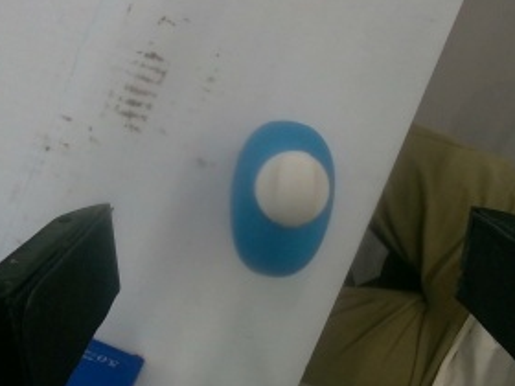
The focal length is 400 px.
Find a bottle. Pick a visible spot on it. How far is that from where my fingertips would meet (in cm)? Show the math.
Where the fingertips would meet: at (281, 221), depth: about 11.4 cm
Bottle: at (280, 215), depth: about 17.4 cm
Ahead = object depth - fingertip depth = 17.4 - 11.4 = 6.0 cm
Right of the fingertips: about 0.5 cm
Down from the fingertips: about 0.2 cm
Total distance = sqrt(ahead^2 + right^2 + down^2) = sqrt(6.0^2 + 0.5^2 + 0.2^2) = 6.0 cm
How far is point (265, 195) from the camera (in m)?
0.173
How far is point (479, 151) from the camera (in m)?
0.509
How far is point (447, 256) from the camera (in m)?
0.507
